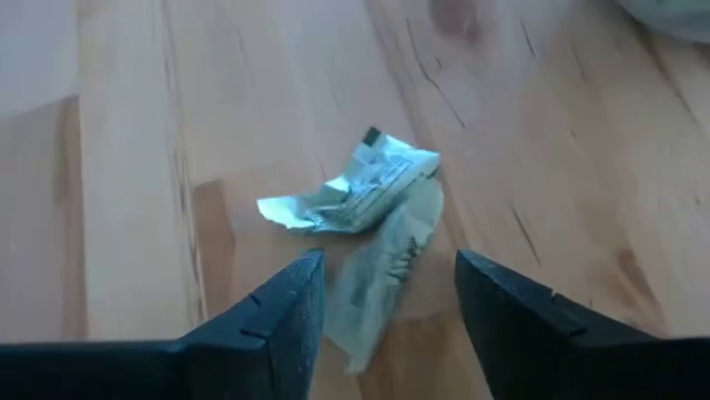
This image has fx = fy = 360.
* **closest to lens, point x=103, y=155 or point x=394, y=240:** Point x=394, y=240.
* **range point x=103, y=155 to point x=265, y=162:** 7.0 centimeters.
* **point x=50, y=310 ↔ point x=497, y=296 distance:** 15.2 centimeters.
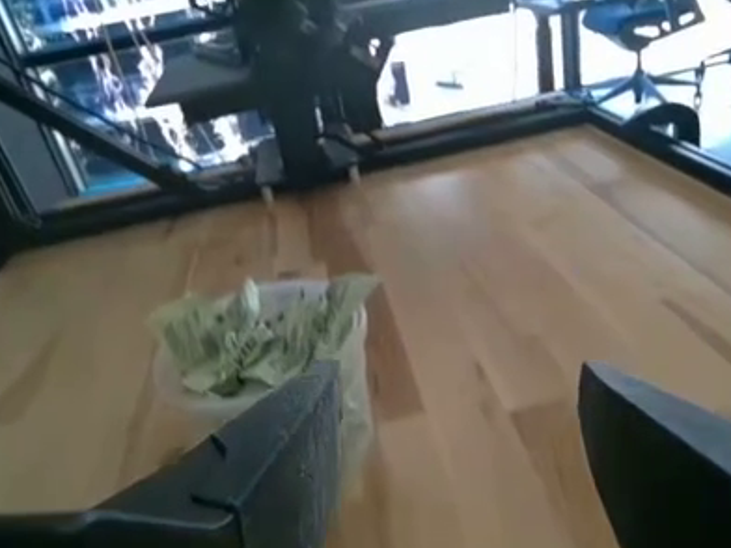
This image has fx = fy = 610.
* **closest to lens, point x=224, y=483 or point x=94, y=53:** Point x=224, y=483.
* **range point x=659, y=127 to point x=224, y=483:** 68.8 centimeters.
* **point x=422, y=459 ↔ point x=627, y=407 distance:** 25.2 centimeters.
